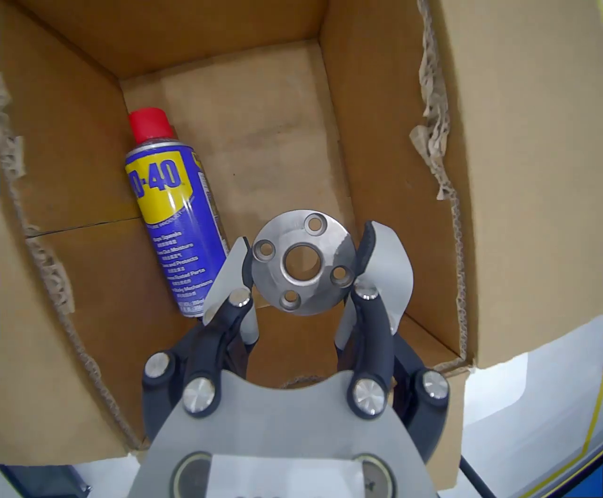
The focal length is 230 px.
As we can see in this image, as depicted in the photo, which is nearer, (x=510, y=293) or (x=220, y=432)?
(x=220, y=432)

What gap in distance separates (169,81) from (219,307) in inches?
10.17

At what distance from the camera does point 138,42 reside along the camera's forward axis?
0.573 ft

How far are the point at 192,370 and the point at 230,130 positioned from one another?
0.240 meters

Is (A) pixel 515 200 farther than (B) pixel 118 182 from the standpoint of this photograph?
No

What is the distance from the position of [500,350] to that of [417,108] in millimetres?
166

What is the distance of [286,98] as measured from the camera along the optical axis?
0.787ft

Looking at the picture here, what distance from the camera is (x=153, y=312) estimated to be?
191 mm

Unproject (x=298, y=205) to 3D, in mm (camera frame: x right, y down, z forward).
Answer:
(4, -42, 264)

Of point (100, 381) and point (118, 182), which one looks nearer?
point (100, 381)

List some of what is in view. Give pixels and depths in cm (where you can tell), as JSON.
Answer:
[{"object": "spray can", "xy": [176, 221], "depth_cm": 19.3}, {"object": "cardboard box", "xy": [390, 117], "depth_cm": 15.7}, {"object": "flange", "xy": [303, 261]}]

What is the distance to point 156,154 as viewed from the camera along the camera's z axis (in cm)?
18.2

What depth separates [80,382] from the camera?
116mm

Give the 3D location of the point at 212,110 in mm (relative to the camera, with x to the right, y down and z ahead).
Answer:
(-89, -141, 235)

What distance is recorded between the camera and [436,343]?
16.8 cm

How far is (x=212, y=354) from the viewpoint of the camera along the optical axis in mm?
69

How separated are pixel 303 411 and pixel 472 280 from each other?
132mm

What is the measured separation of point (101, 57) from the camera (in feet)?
0.581
